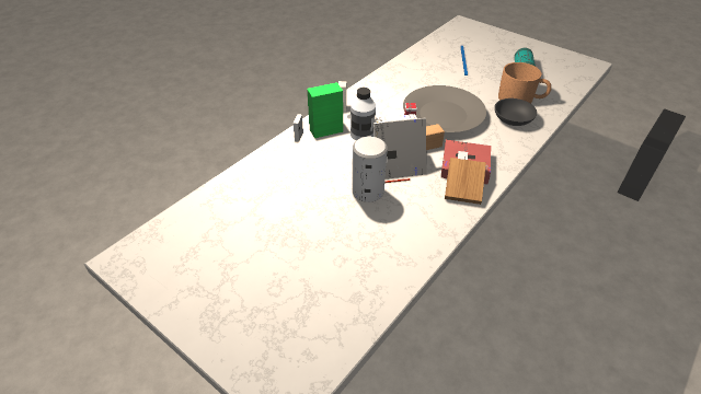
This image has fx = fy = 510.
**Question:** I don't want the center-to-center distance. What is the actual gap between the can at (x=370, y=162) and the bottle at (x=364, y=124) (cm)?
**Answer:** around 14 cm

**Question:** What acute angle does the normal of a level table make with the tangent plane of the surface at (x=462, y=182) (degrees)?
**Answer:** around 68°

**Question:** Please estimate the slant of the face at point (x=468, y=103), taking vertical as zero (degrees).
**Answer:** around 65°

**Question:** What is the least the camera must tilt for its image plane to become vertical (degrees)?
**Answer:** around 44°

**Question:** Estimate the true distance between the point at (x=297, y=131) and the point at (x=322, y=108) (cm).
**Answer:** around 8 cm

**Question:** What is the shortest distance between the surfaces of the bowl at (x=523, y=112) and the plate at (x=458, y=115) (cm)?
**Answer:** around 2 cm

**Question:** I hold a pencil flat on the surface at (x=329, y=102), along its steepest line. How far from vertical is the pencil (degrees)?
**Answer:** around 0°

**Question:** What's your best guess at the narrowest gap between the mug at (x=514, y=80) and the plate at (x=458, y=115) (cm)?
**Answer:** around 7 cm

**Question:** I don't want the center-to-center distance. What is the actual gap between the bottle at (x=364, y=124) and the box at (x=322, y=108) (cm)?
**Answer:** around 2 cm

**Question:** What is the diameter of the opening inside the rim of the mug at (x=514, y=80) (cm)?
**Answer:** around 9 cm

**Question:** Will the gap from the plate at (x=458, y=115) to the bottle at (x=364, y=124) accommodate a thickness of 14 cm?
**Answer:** no

